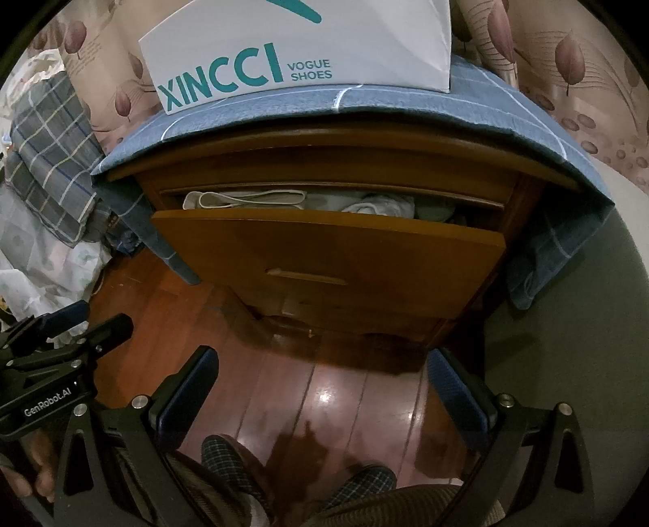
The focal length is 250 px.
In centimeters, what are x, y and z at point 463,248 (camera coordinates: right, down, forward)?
(11.0, -2.1, 17.4)

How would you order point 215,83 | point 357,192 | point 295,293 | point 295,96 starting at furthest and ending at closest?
point 295,293
point 357,192
point 215,83
point 295,96

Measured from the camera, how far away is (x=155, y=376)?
514 millimetres

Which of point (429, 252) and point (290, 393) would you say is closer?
point (429, 252)

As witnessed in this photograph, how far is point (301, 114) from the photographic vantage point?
105 mm

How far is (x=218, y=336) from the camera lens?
1.835 feet

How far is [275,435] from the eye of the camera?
419 millimetres

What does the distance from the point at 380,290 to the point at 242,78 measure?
247mm

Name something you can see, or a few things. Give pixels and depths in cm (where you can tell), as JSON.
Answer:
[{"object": "drawer", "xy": [325, 260], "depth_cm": 23.4}, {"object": "underwear", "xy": [243, 200], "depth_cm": 22.7}, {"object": "slim wooden handle", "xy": [306, 278], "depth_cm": 27.0}, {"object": "white bag", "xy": [325, 45]}, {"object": "blue cloth", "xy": [406, 106], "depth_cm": 8.9}]

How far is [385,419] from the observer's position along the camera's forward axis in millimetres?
412

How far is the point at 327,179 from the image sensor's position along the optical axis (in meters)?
0.19

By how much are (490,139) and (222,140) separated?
0.16 meters

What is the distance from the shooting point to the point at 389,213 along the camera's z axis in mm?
229

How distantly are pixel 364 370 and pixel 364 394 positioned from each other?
1.96 inches

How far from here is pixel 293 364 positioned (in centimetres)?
49.9

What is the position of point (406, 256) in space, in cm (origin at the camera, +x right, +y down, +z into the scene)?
(6.9, -1.6, 20.0)

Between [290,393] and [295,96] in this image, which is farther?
[290,393]

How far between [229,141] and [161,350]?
0.64 metres
